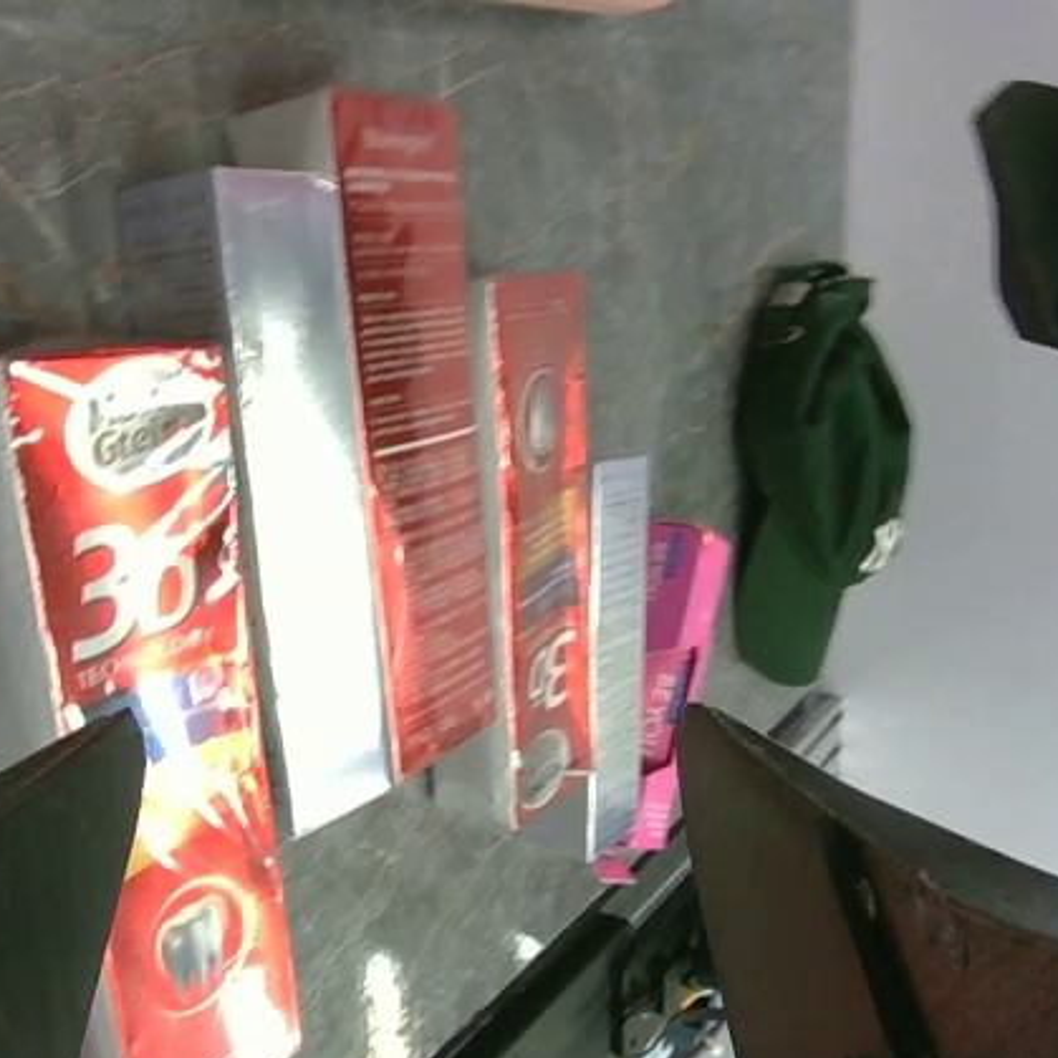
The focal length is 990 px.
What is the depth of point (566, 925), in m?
0.492
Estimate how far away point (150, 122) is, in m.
0.252
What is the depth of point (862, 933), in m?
0.088
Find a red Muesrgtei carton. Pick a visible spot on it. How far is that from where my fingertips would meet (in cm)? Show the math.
Where the fingertips would meet: at (407, 733), depth ≈ 14.9 cm
Red Muesrgtei carton: at (390, 150), depth ≈ 26.5 cm
Forward = object depth − fingertip depth = 26.5 − 14.9 = 11.6 cm
Right of the fingertips ≈ -0.6 cm
Down from the fingertips ≈ -14.2 cm
Total distance = √(forward² + right² + down²) = √(11.6² + (-0.6)² + (-14.2)²) = 18.3 cm
